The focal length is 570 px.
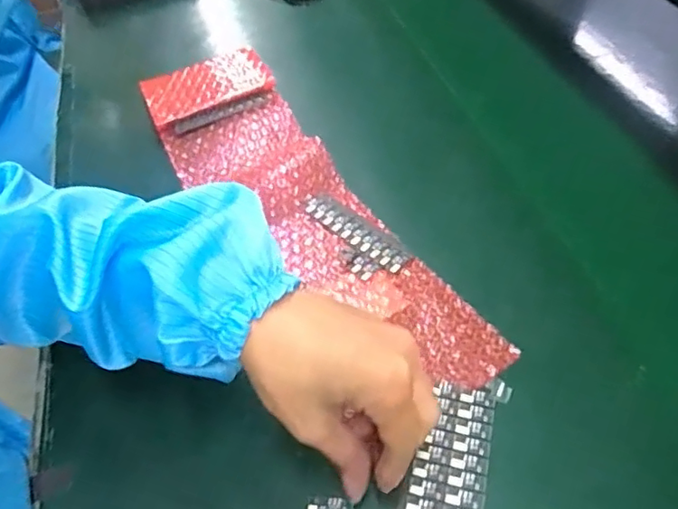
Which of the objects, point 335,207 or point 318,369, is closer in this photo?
point 318,369

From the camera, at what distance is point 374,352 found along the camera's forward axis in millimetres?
267

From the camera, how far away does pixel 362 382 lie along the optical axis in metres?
0.259

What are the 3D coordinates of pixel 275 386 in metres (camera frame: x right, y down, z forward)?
(-0.030, 0.062, 0.264)

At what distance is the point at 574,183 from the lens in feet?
1.845

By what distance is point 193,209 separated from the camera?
0.294 metres

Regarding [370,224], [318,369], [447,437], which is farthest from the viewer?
[370,224]

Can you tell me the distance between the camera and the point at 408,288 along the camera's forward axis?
0.401m

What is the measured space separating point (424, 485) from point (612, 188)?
35.6cm

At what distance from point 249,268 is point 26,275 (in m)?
0.139

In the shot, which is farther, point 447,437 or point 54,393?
point 54,393

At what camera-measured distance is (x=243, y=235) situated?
0.905 ft

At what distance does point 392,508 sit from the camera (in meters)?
0.314

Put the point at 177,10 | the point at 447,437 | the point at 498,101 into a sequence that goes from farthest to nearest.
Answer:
the point at 177,10 → the point at 498,101 → the point at 447,437

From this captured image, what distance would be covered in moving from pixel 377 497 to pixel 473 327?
124mm

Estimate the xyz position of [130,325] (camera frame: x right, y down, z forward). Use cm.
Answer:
(-11.4, 3.9, 30.5)

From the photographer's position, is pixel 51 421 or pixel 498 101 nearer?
pixel 51 421

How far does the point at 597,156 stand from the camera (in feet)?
1.819

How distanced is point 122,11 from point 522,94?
1.635 ft

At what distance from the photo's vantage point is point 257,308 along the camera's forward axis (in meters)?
0.270

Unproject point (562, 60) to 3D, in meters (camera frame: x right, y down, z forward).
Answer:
(0.229, -0.200, 0.595)

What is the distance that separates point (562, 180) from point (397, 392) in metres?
0.391

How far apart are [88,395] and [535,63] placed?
52.4cm
